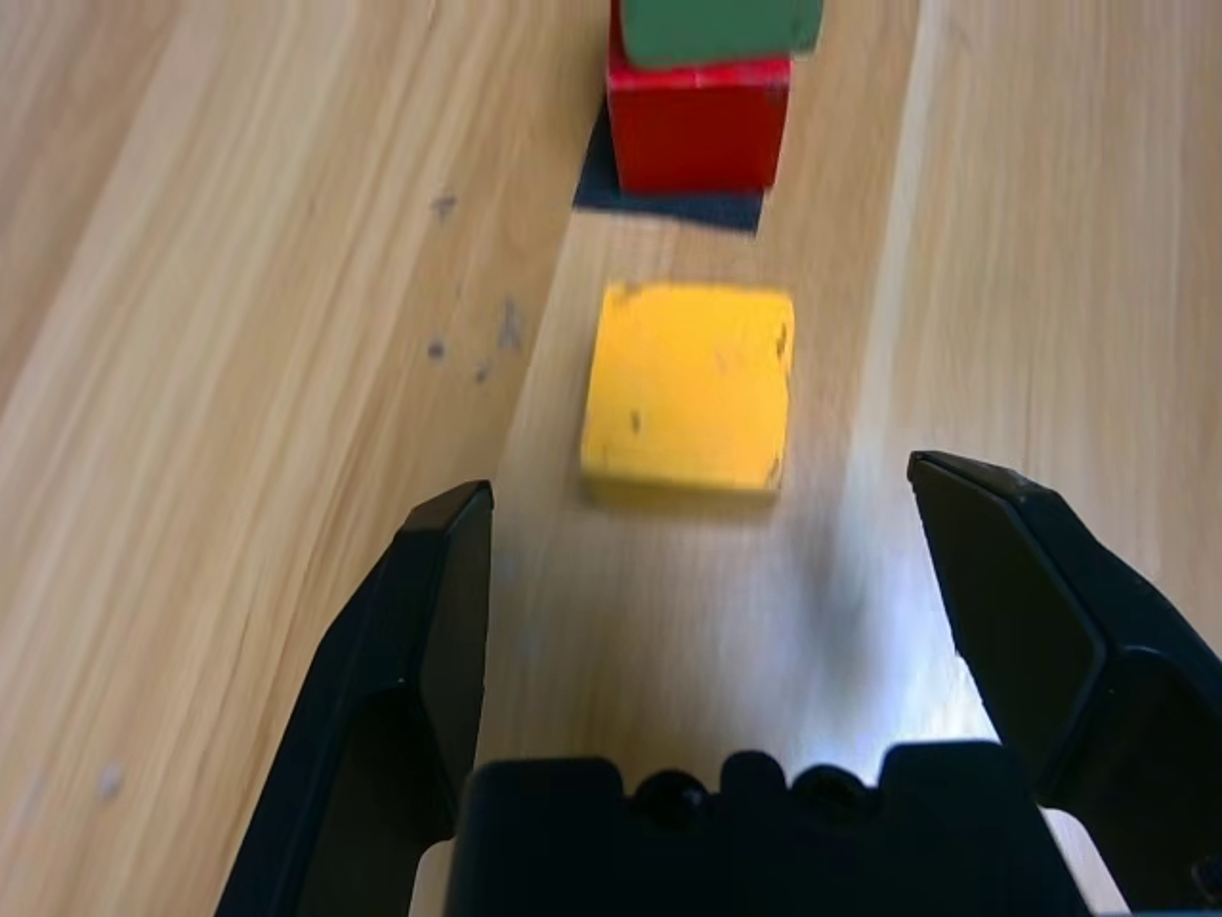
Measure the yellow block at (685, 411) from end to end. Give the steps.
True size ≈ 4.2 cm
Endpoints: (680, 486), (695, 284)
Size in the image = √((695 - 680)² + (486 - 284)²) = 203 px
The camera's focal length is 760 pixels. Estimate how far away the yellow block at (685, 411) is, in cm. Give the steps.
Depth = focal length × true size / size in the image = 760 × 4.2 / 203 = 15.7 cm
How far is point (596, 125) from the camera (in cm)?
20.2
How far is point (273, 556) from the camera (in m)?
0.18
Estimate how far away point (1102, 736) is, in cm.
7.7
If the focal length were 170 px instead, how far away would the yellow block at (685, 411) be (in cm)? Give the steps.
Depth = focal length × true size / size in the image = 170 × 4.2 / 203 = 3.5 cm
